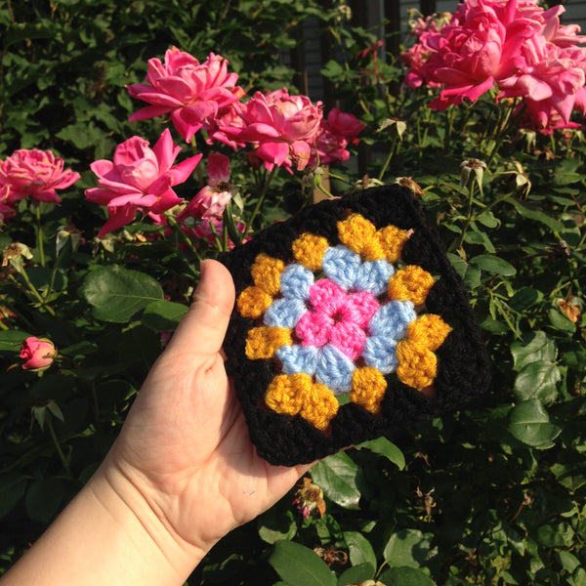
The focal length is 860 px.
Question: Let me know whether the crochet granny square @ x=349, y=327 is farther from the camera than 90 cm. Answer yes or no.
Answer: no

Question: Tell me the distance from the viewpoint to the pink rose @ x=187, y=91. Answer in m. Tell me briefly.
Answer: The distance from the camera to the pink rose @ x=187, y=91 is 0.45 m.

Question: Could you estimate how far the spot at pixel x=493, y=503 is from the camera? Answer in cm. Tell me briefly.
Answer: Along the camera's viewing axis, the spot at pixel x=493, y=503 is 58 cm out.

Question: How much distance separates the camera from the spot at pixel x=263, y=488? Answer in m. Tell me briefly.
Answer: The distance from the camera to the spot at pixel x=263, y=488 is 0.44 m.

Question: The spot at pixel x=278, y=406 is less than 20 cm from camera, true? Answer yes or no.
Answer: no

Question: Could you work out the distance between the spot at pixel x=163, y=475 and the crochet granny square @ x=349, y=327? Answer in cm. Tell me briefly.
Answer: Straight-line distance, the spot at pixel x=163, y=475 to the crochet granny square @ x=349, y=327: 12 cm.

